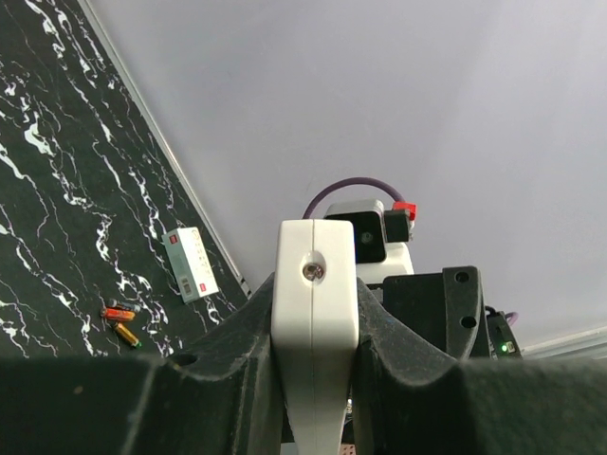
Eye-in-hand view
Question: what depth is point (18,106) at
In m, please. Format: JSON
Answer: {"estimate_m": 0.499}

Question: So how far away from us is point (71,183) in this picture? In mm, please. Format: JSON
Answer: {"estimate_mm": 529}

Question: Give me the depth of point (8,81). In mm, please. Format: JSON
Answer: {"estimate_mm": 498}

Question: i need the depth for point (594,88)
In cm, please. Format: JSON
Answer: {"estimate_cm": 61.5}

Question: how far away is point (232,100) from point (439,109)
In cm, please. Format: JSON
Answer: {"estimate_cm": 36.7}

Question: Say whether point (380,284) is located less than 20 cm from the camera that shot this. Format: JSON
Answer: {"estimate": false}

